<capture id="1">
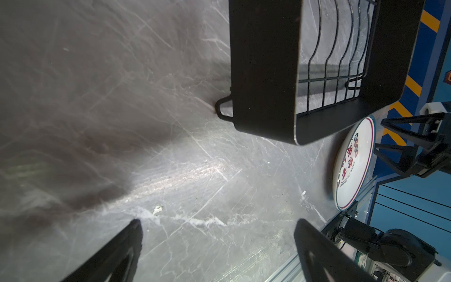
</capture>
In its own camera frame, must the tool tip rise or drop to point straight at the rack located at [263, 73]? Up.
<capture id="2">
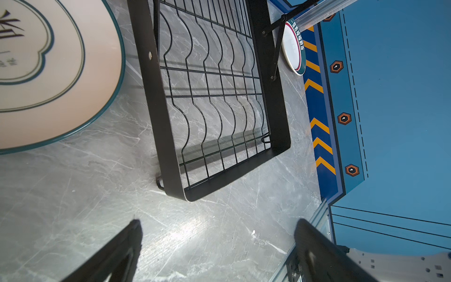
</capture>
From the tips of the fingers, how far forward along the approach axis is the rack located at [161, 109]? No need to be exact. 101 mm.
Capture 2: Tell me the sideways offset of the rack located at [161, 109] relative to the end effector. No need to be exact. Around 64 mm left.
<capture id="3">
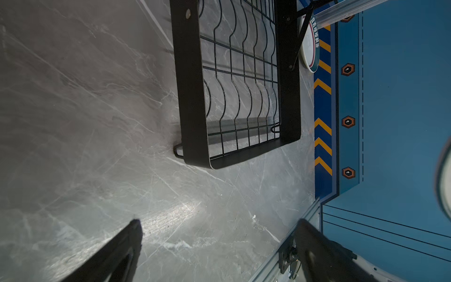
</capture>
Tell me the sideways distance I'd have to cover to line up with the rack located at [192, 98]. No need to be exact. Roughly 30 mm left for the rack located at [192, 98].
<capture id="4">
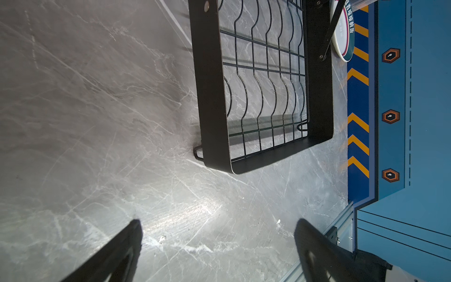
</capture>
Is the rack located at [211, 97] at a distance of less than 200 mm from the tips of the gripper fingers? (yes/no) yes
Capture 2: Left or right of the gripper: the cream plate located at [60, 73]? Left!
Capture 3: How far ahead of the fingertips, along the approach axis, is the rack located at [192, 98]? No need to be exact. 107 mm more.
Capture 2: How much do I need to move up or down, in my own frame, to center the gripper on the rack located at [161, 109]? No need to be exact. 38 mm up in the tool frame.
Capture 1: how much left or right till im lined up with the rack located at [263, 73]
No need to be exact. Maybe 24 mm right.
